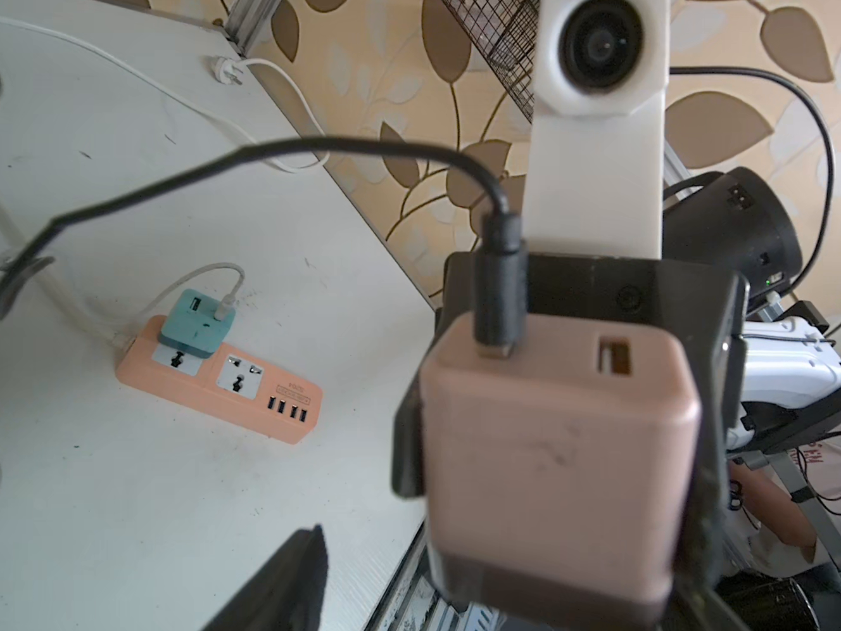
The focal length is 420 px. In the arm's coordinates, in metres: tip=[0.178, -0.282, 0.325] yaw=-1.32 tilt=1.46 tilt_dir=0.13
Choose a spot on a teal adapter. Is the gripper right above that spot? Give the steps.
Teal adapter: at (199, 326)
Going straight down, the gripper lands at: (477, 550)
Offset right in the image ≈ -0.077 m
Offset up in the image ≈ 0.216 m
Image right, in the arm's axes = (cos(yaw), sin(yaw)) = (cos(-1.32), sin(-1.32)) = (0.248, -0.969)
Image up, in the arm's axes = (-sin(yaw), cos(yaw)) = (0.969, 0.248)
Move = offset right × image right + offset up × image up = -0.077 × (0.248, -0.969) + 0.216 × (0.969, 0.248) = (0.190, 0.128) m
Goal = tip + move = (0.178, -0.282) + (0.190, 0.128) = (0.368, -0.154) m
Length of the move = √(0.190² + 0.128²) = 0.229 m
Lined up (within 0.02 m)? 0.229 ≥ 0.02, so no
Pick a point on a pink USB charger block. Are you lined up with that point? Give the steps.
Pink USB charger block: at (556, 458)
Going straight down, the gripper lands at: (477, 550)
Offset right in the image ≈ -0.020 m (measured parallel to the ground, though from here the point appears right of the landing spot)
Offset up in the image ≈ -0.007 m (measured parallel to the ground, though from here the point appears above the landing spot)
Image right, in the arm's axes = (cos(yaw), sin(yaw)) = (cos(-1.32), sin(-1.32)) = (0.248, -0.969)
Image up, in the arm's axes = (-sin(yaw), cos(yaw)) = (0.969, 0.248)
Move = offset right × image right + offset up × image up = -0.020 × (0.248, -0.969) + (-0.007) × (0.969, 0.248) = (-0.012, 0.018) m
Goal = tip + move = (0.178, -0.282) + (-0.012, 0.018) = (0.166, -0.264) m
Length of the move = √((-0.012)² + 0.018²) = 0.022 m
Lined up (within 0.02 m)? 0.022 ≥ 0.02, so no
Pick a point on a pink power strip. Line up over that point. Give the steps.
Pink power strip: at (220, 386)
Going straight down, the gripper lands at: (477, 550)
Offset right in the image ≈ -0.037 m
Offset up in the image ≈ 0.209 m
Image right, in the arm's axes = (cos(yaw), sin(yaw)) = (cos(-1.32), sin(-1.32)) = (0.248, -0.969)
Image up, in the arm's axes = (-sin(yaw), cos(yaw)) = (0.969, 0.248)
Move = offset right × image right + offset up × image up = -0.037 × (0.248, -0.969) + 0.209 × (0.969, 0.248) = (0.193, 0.088) m
Goal = tip + move = (0.178, -0.282) + (0.193, 0.088) = (0.371, -0.194) m
Length of the move = √(0.193² + 0.088²) = 0.212 m
Lined up before the move (within 0.02 m)? 0.212 ≥ 0.02, so no
